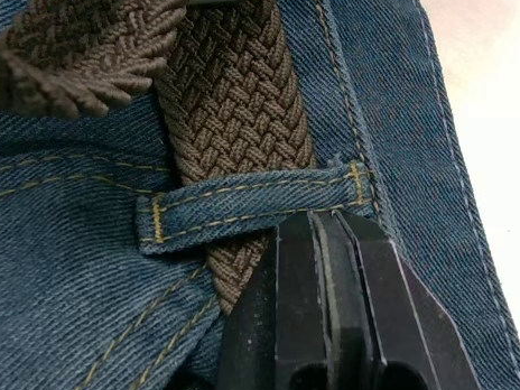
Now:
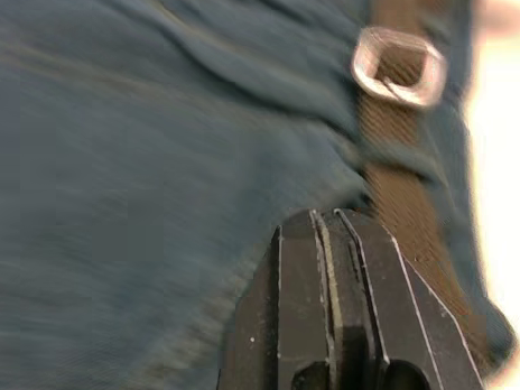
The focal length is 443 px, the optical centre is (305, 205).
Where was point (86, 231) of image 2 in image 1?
out of view
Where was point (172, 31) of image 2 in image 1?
out of view
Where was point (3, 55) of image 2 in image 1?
out of view
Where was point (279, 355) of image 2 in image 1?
on the gripper
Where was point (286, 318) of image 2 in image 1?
on the gripper
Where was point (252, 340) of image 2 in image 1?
on the gripper
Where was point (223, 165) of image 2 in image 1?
out of view
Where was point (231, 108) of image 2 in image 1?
out of view
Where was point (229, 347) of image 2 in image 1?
on the gripper
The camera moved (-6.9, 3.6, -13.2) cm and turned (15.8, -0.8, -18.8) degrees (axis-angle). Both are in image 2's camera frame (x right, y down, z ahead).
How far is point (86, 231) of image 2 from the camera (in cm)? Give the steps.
Match in image 1: out of view, so can't triangulate
Depth by eye ≈ 16.7 cm
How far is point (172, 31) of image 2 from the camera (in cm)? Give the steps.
Match in image 1: out of view, so can't triangulate
Depth by eye ≈ 22.4 cm
